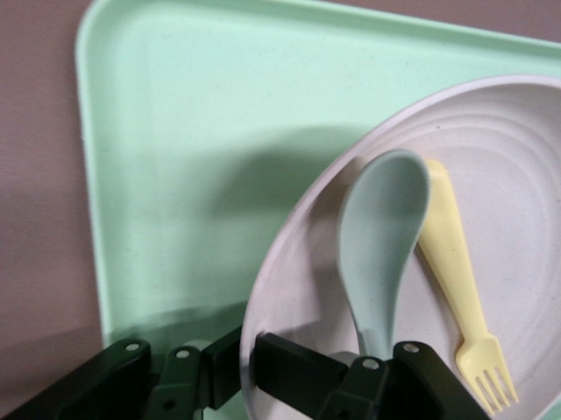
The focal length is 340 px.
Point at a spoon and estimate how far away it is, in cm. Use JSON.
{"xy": [387, 200], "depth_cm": 12.8}
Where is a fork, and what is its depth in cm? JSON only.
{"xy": [479, 359], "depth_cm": 17.5}
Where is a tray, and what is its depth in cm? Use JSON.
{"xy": [219, 104], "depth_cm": 14.4}
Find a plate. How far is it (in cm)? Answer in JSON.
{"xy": [492, 129], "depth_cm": 13.9}
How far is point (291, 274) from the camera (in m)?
0.134
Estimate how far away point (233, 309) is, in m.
0.152
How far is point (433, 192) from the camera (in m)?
0.144
